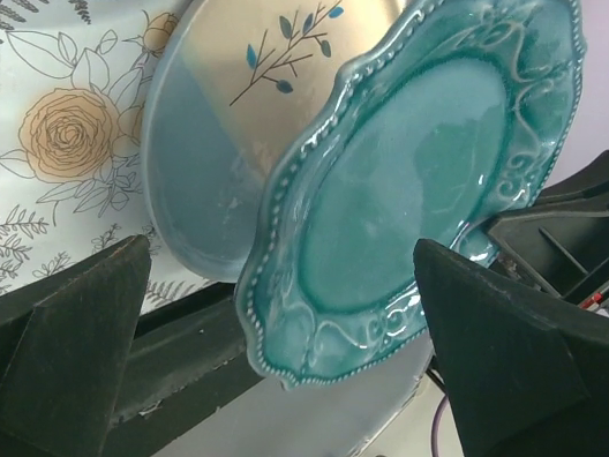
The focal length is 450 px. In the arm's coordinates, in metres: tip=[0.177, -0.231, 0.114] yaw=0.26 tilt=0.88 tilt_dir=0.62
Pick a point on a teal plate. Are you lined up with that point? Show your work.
Teal plate: at (436, 136)
Where the gripper would land if lowered vertically: (280, 248)
Error right in the picture ≈ 0.091 m
Error up in the picture ≈ 0.009 m
Picture right, in the arm's axes = (cos(yaw), sin(yaw)) = (cos(0.26), sin(0.26)) = (0.966, 0.257)
Picture up, in the arm's axes = (-sin(yaw), cos(yaw)) = (-0.257, 0.966)
Move = error right · picture right + error up · picture up = 0.091 · (0.966, 0.257) + 0.009 · (-0.257, 0.966) = (0.086, 0.032) m
Target = tip + move = (0.177, -0.231) + (0.086, 0.032) = (0.263, -0.199) m
Distance to move = √(0.086² + 0.032²) = 0.092 m
Lined up (within 0.02 m)? 0.092 ≥ 0.02, so no
